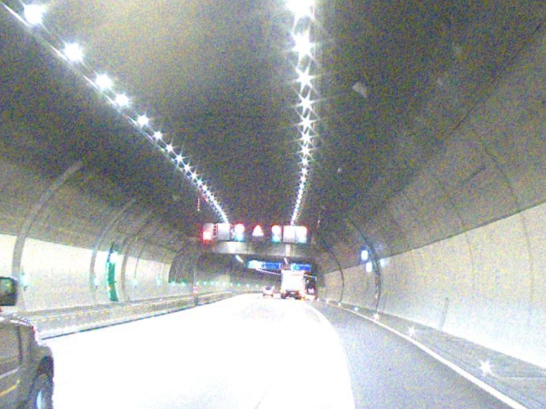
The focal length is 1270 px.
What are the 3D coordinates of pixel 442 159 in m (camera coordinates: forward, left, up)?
(33.65, -4.51, 1.14)

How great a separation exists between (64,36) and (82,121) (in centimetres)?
1202

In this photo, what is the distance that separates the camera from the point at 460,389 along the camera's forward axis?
17801 millimetres

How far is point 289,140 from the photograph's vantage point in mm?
58225

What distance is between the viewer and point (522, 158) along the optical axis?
78.7ft

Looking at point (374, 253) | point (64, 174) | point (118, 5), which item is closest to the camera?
point (118, 5)

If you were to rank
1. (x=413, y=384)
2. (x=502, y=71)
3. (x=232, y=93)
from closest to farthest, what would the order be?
(x=413, y=384) < (x=502, y=71) < (x=232, y=93)

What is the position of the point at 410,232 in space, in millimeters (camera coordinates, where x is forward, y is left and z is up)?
(53341, -5817, -1130)

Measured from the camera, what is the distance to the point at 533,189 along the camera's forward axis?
24151 millimetres

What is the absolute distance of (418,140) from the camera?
34803 millimetres

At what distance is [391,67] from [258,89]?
15779mm

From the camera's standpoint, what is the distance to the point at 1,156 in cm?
4339

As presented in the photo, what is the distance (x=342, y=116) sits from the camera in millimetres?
42108

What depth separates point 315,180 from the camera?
2844 inches

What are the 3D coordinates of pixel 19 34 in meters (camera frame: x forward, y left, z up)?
(32.72, 6.29, 4.04)

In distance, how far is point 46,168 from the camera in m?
49.7

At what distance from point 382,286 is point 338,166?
23103 millimetres

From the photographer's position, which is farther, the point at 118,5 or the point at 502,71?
the point at 118,5

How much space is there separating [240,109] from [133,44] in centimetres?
1380

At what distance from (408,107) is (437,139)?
1041 millimetres

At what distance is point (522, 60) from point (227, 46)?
18870 mm

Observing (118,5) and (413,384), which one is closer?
(413,384)

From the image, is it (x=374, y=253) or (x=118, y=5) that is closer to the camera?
(x=118, y=5)
